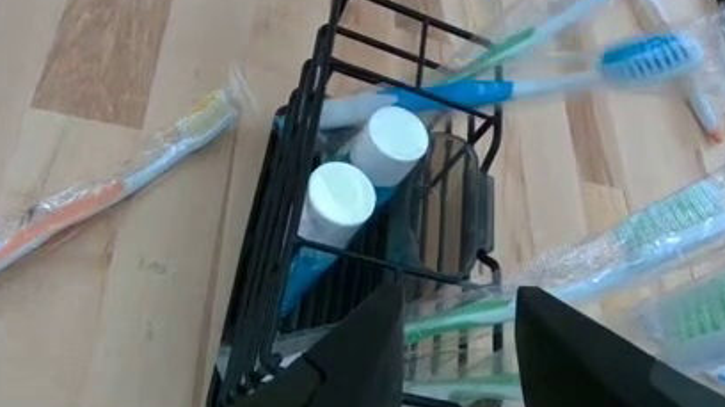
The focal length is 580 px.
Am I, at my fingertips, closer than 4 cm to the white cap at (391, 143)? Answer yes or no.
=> no
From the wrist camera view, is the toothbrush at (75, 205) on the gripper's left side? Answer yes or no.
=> yes
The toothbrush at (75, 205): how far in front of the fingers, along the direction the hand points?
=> In the gripper's forward direction, the gap from the tips to the toothbrush at (75, 205) measures 130 mm.
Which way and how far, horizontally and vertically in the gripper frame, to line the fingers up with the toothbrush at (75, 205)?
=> Aligning the claw with the toothbrush at (75, 205) in the gripper's own frame takes 150 mm to the left and 27 mm down.
